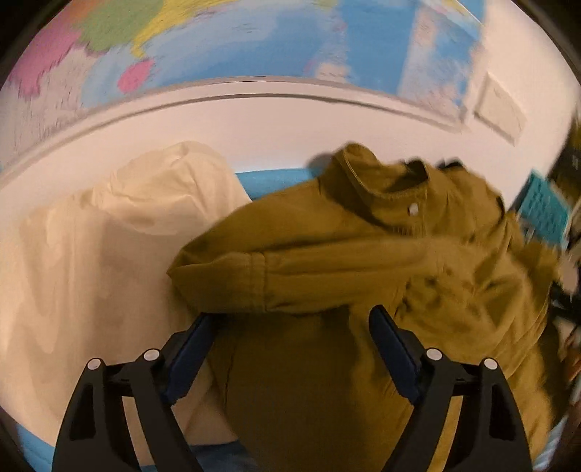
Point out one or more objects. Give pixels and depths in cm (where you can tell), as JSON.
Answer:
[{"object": "olive-brown jacket", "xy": [363, 261], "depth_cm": 13.0}, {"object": "cream pillow", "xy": [109, 254], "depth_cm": 10.7}, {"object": "teal basket", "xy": [545, 211]}, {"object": "wall map", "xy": [218, 44]}]

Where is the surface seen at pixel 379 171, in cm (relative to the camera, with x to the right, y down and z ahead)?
(10.1, -8.6, 23.3)

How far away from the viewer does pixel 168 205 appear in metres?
0.148

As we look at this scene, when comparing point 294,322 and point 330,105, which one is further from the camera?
point 330,105

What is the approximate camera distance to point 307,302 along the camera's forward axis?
0.120 meters

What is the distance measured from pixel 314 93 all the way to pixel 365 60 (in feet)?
0.233

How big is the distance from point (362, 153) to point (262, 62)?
0.146 metres

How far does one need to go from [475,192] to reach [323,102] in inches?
10.03

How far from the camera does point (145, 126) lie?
6.59 inches

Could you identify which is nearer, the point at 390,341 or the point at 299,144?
the point at 390,341

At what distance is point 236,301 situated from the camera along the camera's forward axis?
109 mm

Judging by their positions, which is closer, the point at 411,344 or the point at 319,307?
the point at 411,344

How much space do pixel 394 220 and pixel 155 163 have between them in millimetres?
240

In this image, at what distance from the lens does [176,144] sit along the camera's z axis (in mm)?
176

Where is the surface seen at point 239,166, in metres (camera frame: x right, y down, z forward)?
(-0.059, -0.093, 0.243)

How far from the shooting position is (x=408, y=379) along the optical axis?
0.066m

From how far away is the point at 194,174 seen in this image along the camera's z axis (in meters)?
0.168

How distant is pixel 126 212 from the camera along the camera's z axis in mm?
133
